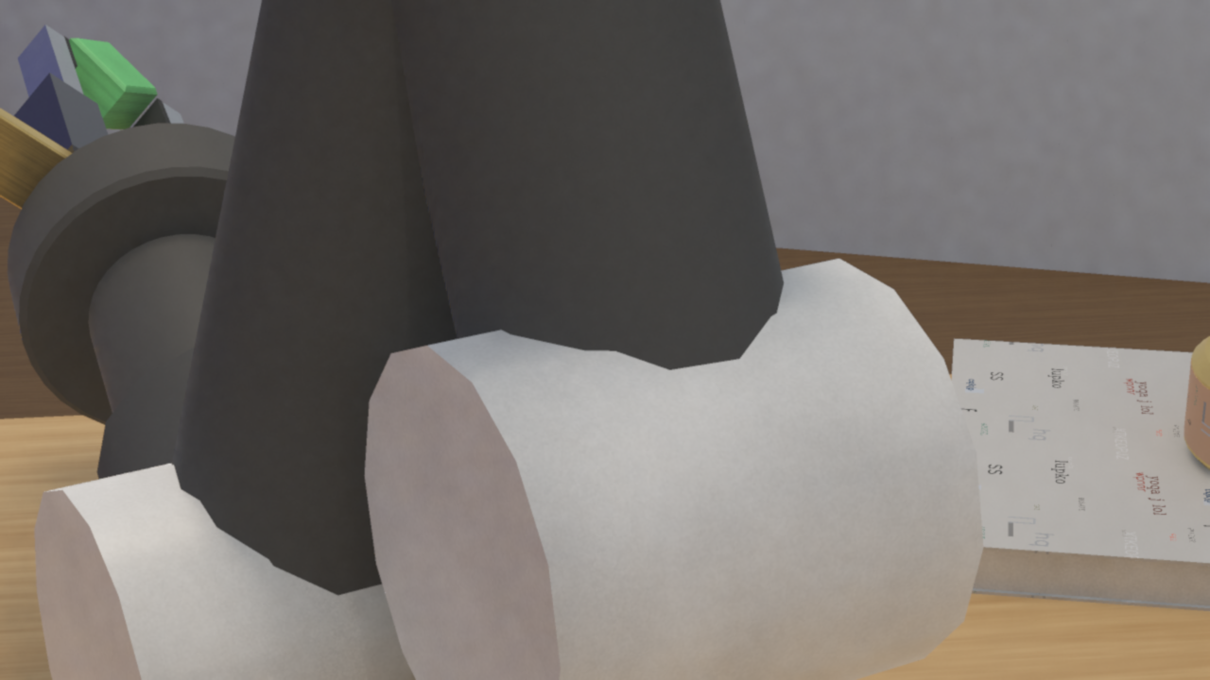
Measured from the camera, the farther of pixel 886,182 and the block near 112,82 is pixel 886,182.
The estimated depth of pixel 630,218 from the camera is 0.4 m.
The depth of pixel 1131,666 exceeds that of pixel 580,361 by 0.3 m.
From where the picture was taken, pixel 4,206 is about 3.1 m away.
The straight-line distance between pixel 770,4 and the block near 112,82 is 2.1 m.
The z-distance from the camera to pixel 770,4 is 2.8 m.
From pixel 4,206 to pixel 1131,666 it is 2.6 m.
